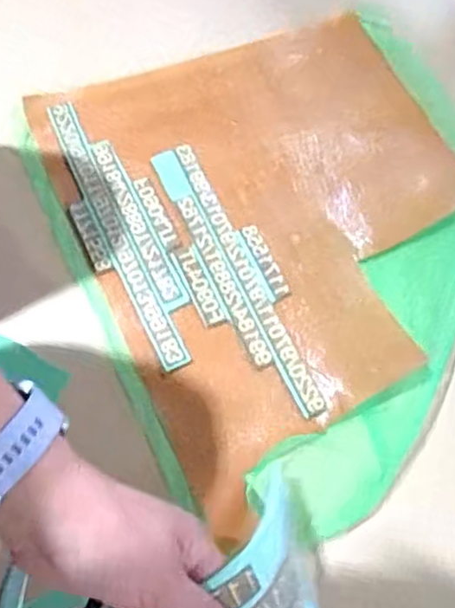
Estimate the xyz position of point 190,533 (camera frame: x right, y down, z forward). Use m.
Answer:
(-0.018, 0.110, 0.314)

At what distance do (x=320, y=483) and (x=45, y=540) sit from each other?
0.752ft

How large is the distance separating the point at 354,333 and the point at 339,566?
16.4 cm

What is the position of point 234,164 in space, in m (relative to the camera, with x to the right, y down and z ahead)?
(0.006, -0.119, 0.558)

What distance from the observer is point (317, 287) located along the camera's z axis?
0.52 m

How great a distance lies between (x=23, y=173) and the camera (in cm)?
53.9

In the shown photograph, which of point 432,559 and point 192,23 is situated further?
point 192,23

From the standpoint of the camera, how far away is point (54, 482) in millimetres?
280

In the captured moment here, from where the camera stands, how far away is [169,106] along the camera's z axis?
57.7 centimetres

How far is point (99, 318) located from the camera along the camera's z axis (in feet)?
1.62

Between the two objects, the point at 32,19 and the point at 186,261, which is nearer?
the point at 186,261

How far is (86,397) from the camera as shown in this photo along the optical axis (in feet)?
1.54

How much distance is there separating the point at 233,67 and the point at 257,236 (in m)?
0.17

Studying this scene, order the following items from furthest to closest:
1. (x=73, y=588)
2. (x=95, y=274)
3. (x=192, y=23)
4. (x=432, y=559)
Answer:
(x=192, y=23), (x=95, y=274), (x=432, y=559), (x=73, y=588)

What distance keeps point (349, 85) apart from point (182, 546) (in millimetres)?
440

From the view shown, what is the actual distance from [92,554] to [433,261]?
0.36m

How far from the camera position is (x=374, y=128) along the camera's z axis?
0.57 meters

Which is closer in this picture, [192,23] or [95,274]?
[95,274]

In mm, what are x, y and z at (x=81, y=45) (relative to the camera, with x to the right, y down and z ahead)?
(-201, -356, 893)

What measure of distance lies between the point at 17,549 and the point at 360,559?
246 millimetres

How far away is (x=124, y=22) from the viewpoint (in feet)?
2.81

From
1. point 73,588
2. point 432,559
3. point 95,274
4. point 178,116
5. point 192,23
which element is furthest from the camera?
point 192,23

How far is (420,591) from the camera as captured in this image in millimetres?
444
